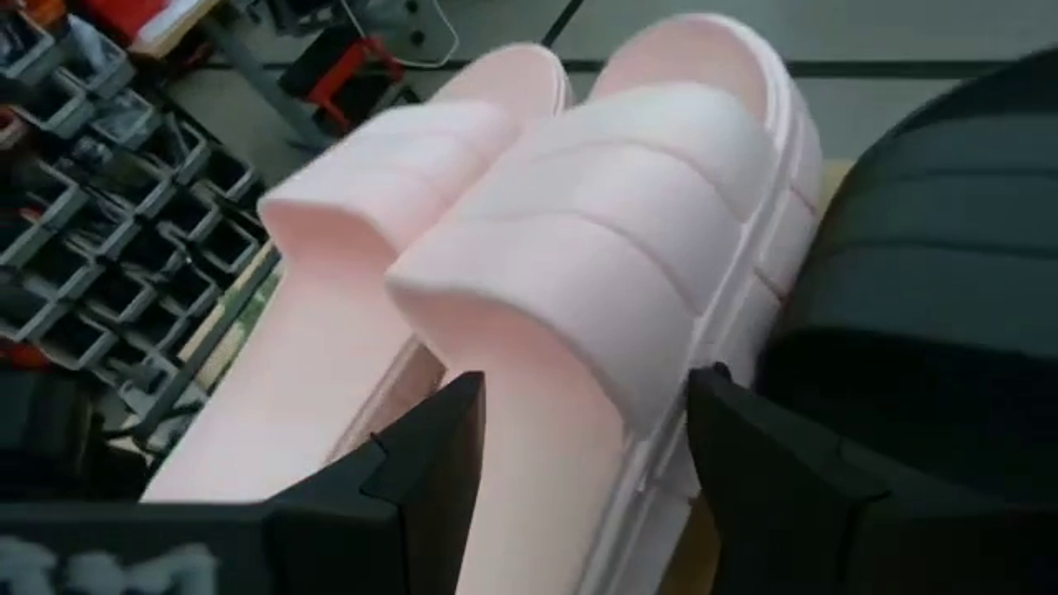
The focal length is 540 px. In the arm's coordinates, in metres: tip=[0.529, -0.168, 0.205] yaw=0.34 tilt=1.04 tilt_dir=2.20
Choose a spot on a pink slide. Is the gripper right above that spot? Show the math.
Pink slide: pixel (612, 248)
Where the gripper would land: (607, 417)
Error right in the image ≈ 0.011 m
Error up in the image ≈ 0.030 m
Image right, in the arm's axes = (cos(yaw), sin(yaw)) = (cos(0.34), sin(0.34)) = (0.943, 0.333)
Image up, in the arm's axes = (-sin(yaw), cos(yaw)) = (-0.333, 0.943)
Move = error right × image right + error up × image up = 0.011 × (0.943, 0.333) + 0.030 × (-0.333, 0.943) = (0.000, 0.032) m
Target = tip + move = (0.529, -0.168) + (0.000, 0.032) = (0.529, -0.136) m
Distance to move = √(0.000² + 0.032²) = 0.032 m
Lined up (within 0.02 m)? 0.032 ≥ 0.02, so no
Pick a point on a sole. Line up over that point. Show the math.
Sole: pixel (660, 414)
Where the gripper would land: (607, 417)
Error right in the image ≈ 0.011 m
Error up in the image ≈ -0.001 m
Image right, in the arm's axes = (cos(yaw), sin(yaw)) = (cos(0.34), sin(0.34)) = (0.943, 0.333)
Image up, in the arm's axes = (-sin(yaw), cos(yaw)) = (-0.333, 0.943)
Move = error right × image right + error up × image up = 0.011 × (0.943, 0.333) + (-0.001) × (-0.333, 0.943) = (0.011, 0.003) m
Target = tip + move = (0.529, -0.168) + (0.011, 0.003) = (0.540, -0.165) m
Distance to move = √(0.011² + 0.003²) = 0.011 m
Lined up before the move (within 0.02 m)? 0.011 < 0.02, so yes
